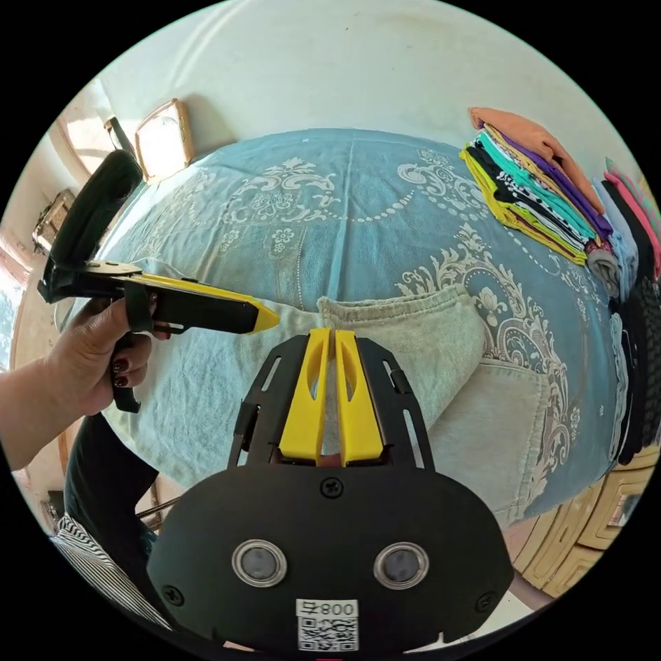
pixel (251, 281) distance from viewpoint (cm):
34
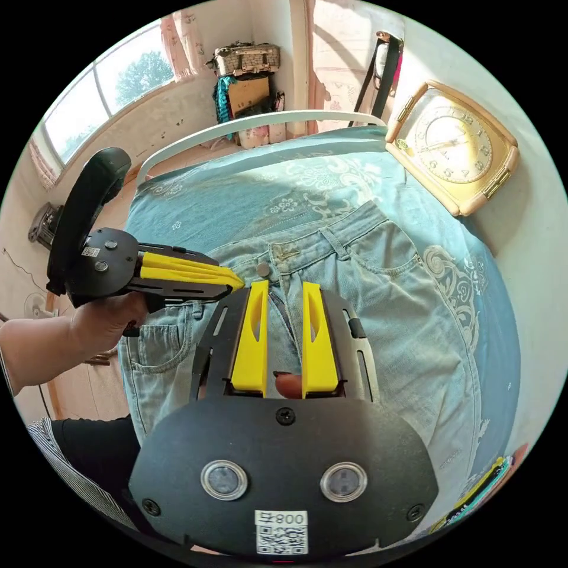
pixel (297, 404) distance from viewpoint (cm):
5
